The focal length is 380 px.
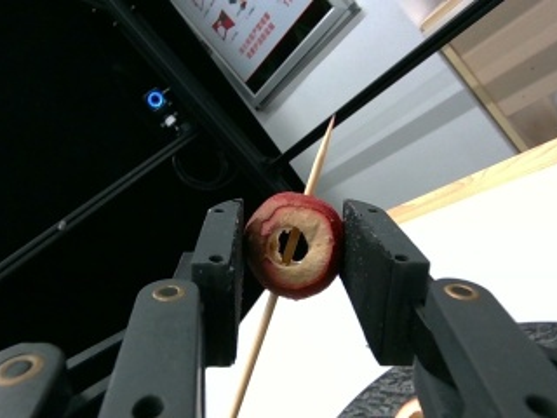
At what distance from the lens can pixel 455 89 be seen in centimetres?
130.5

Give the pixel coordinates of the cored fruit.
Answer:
[295, 242]

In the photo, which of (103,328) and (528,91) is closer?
(103,328)

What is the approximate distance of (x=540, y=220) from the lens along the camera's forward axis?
0.914 feet

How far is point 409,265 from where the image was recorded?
0.245ft

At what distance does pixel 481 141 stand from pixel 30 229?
1491mm

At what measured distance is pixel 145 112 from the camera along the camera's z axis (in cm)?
138.5

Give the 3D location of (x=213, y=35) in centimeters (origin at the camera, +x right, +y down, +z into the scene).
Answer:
(-27.7, -73.4, 158.5)

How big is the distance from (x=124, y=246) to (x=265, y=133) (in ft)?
2.398

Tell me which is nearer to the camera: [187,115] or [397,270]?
[397,270]

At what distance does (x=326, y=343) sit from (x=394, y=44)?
1202mm

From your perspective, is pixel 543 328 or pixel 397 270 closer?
pixel 397 270

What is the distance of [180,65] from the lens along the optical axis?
1.389 metres

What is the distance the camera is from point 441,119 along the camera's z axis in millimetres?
1372

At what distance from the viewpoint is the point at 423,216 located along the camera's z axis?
16.49 inches

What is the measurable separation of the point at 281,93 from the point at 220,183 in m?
0.466

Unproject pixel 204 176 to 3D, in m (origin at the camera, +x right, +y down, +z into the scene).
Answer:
(-0.291, -0.127, 1.474)

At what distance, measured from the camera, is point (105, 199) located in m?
1.199
